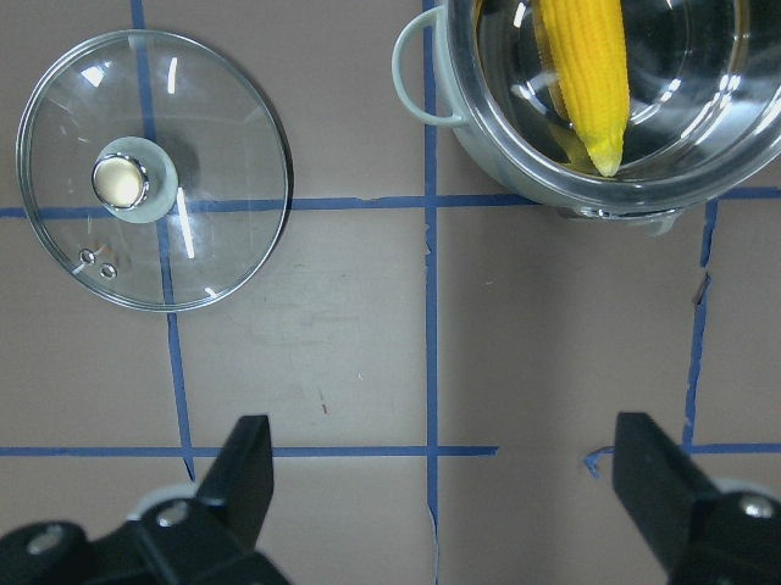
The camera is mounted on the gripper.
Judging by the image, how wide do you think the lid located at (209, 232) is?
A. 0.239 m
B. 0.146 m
A
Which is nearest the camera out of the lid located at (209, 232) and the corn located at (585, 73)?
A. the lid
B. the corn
B
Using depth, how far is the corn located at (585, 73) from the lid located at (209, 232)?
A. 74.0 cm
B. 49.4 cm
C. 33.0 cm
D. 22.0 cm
C
